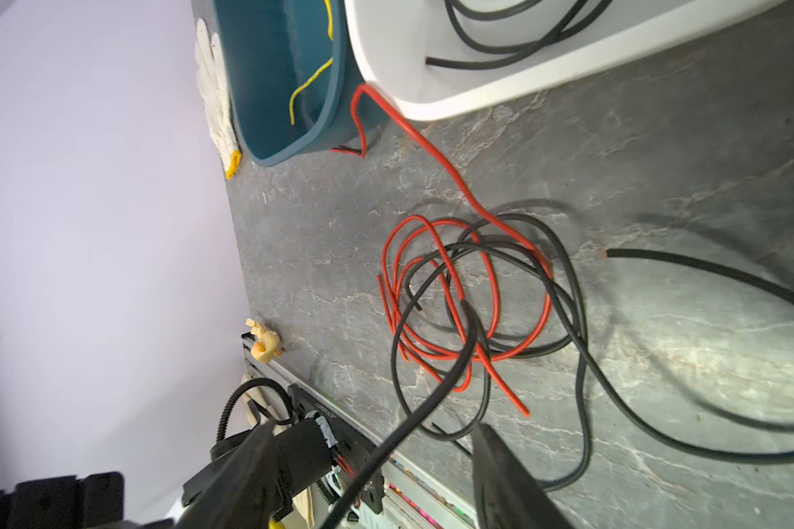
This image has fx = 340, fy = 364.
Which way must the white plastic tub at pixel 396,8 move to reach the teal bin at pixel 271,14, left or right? Left
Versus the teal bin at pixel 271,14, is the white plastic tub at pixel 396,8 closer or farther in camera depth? Closer
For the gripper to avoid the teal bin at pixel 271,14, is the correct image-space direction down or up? Down
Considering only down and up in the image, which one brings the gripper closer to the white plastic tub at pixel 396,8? Up
